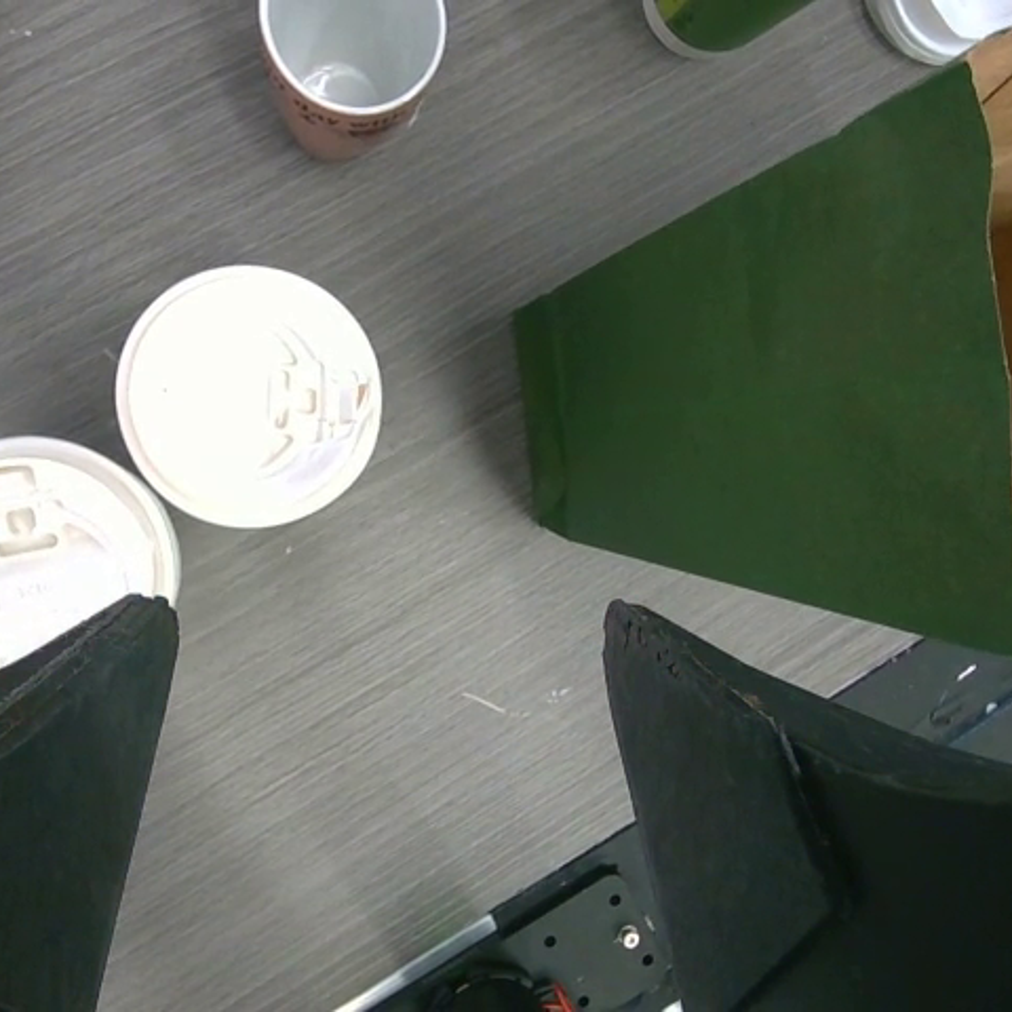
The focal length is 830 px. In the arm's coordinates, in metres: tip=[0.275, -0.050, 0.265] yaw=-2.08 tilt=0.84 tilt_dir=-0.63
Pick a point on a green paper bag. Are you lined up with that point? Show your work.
Green paper bag: pixel (783, 403)
Going straight down, the gripper lands at: (317, 525)
Offset right in the picture ≈ 0.106 m
Offset up in the picture ≈ 0.043 m
Picture right, in the arm's axes = (cos(yaw), sin(yaw)) = (cos(-2.08), sin(-2.08)) = (-0.487, -0.873)
Picture up, in the arm's axes = (-sin(yaw), cos(yaw)) = (0.873, -0.487)
Move = offset right * picture right + offset up * picture up = 0.106 * (-0.487, -0.873) + 0.043 * (0.873, -0.487) = (-0.014, -0.113) m
Goal = tip + move = (0.275, -0.050) + (-0.014, -0.113) = (0.261, -0.163) m
Distance to move = sqrt((-0.014)^2 + (-0.113)^2) = 0.114 m
Lined up (within 0.02 m)? 0.114 >= 0.02, so no
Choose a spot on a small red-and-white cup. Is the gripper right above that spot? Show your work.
Small red-and-white cup: pixel (355, 64)
Going straight down, the gripper lands at: (317, 525)
Offset right in the picture ≈ 0.016 m
Offset up in the picture ≈ 0.212 m
Picture right, in the arm's axes = (cos(yaw), sin(yaw)) = (cos(-2.08), sin(-2.08)) = (-0.487, -0.873)
Picture up, in the arm's axes = (-sin(yaw), cos(yaw)) = (0.873, -0.487)
Move = offset right * picture right + offset up * picture up = 0.016 * (-0.487, -0.873) + 0.212 * (0.873, -0.487) = (0.177, -0.117) m
Goal = tip + move = (0.275, -0.050) + (0.177, -0.117) = (0.452, -0.167) m
Distance to move = sqrt(0.177^2 + (-0.117)^2) = 0.212 m
Lined up (within 0.02 m)? 0.212 >= 0.02, so no
